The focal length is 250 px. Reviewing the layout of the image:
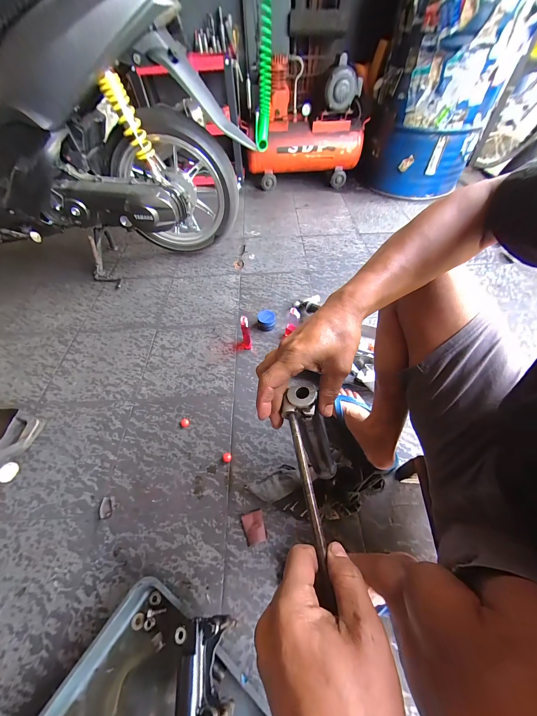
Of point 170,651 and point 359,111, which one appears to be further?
point 359,111

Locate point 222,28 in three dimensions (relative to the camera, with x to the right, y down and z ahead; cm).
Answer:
(-23.2, -166.4, 126.6)

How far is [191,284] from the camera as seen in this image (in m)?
1.061

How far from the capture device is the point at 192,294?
102.4cm

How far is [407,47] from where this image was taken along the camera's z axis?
3.683 ft

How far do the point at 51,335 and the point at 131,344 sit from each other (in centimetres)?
31.4

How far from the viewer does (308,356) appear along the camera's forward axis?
0.257m

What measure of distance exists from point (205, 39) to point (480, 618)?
7.373 ft

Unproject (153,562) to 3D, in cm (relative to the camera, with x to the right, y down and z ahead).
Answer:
(-24.2, 42.9, 52.5)

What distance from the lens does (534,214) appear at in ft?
0.833

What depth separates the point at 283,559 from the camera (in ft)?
1.720

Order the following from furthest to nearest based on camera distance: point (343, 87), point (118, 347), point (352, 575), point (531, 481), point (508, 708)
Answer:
1. point (343, 87)
2. point (118, 347)
3. point (531, 481)
4. point (352, 575)
5. point (508, 708)

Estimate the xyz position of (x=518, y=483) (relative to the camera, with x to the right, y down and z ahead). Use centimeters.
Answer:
(27.5, 13.8, 27.5)

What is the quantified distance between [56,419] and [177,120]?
995 mm

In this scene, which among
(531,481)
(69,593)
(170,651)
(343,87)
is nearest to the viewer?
(531,481)

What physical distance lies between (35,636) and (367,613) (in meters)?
0.679

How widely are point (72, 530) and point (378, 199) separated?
190.1 cm

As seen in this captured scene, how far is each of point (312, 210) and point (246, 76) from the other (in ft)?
2.382

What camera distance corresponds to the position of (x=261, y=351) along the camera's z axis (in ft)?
2.759

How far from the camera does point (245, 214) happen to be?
1357mm

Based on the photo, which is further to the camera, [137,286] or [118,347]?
[137,286]

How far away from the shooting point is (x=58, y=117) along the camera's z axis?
2.835ft

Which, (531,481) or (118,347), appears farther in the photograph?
(118,347)
